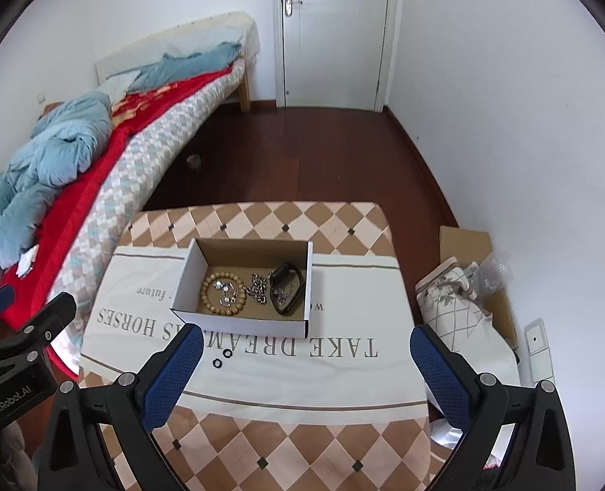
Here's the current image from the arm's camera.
I'm checking: the white cloth at pixel 248,368 further than 0.2 m from the camera?
Yes.
Which of pixel 235,95 and pixel 406,447 is at the front, depth-wise? Answer in a sentence.
Pretty sure it's pixel 406,447.
Depth estimate for the cardboard box at pixel 244,327, please. Tell me briefly.
Depth: 0.305 m.
